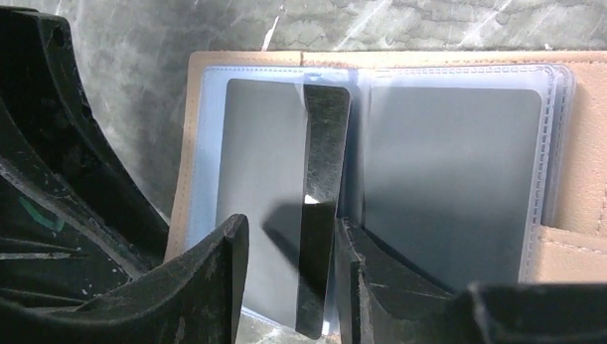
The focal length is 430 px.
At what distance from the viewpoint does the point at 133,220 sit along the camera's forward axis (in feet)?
0.60

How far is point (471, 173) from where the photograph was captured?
0.399 ft

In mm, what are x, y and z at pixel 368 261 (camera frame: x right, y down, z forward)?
(15, 20, 98)

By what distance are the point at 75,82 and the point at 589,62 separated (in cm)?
18.3

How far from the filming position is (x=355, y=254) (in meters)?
0.10

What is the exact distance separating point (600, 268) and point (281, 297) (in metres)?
0.10

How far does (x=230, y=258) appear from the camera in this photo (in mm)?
115

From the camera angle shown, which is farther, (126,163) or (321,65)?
(126,163)

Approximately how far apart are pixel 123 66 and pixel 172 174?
0.229 ft

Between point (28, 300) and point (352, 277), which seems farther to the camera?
point (28, 300)

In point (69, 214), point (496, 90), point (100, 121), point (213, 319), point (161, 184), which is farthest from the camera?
point (100, 121)

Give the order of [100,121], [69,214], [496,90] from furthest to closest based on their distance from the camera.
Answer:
1. [100,121]
2. [69,214]
3. [496,90]

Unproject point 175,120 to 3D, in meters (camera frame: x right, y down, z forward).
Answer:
(-0.063, -0.025, 0.212)

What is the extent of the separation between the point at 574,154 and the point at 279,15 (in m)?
0.11

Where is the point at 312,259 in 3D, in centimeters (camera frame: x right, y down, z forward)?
(0.3, 3.2, 15.5)

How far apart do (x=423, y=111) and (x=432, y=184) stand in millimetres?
22

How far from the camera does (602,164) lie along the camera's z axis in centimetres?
10.5

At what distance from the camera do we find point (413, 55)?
0.13 metres

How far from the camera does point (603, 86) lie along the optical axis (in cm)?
10.3

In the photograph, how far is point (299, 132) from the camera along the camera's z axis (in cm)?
15.1

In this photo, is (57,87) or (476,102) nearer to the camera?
(476,102)

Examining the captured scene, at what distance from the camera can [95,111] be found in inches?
10.26

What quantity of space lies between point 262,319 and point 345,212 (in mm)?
59
